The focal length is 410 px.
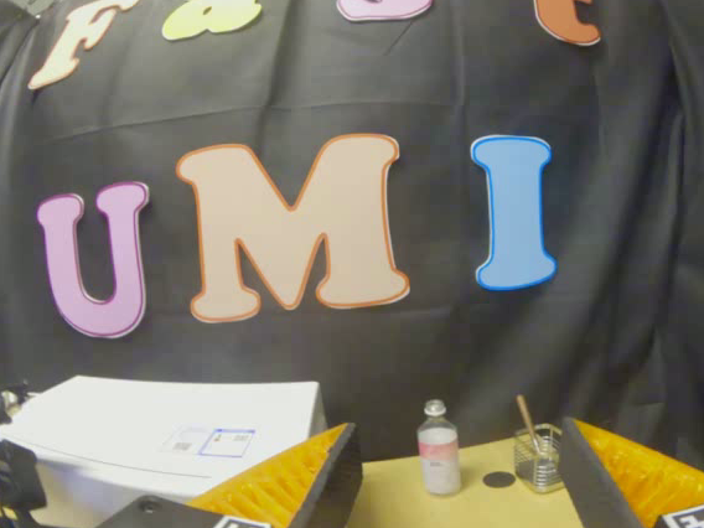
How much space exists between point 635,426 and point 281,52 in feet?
3.840

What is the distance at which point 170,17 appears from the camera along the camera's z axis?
0.605m

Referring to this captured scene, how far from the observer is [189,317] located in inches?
24.82

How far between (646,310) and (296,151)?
2.586 ft

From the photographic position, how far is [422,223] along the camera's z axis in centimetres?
65.5

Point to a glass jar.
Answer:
(537, 457)

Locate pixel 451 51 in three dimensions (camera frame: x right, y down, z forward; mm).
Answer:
(169, -476, 659)

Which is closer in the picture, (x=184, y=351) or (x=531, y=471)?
(x=531, y=471)

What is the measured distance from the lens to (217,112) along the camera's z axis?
0.629 metres

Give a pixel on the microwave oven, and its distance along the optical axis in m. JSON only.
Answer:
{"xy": [153, 435], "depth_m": 0.362}

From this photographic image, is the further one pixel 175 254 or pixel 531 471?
pixel 175 254

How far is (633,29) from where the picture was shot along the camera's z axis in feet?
2.126

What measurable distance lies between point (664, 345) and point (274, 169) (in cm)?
90.5

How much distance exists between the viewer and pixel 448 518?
1.490ft

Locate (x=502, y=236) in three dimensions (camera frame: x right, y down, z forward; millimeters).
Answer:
(263, -57, 660)

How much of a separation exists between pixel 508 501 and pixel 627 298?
532mm

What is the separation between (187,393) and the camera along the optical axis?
48.8cm

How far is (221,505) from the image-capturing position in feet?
0.285

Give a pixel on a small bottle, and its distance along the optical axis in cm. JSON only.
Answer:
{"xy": [439, 448], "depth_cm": 50.3}

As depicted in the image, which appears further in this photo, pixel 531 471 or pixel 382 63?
pixel 382 63
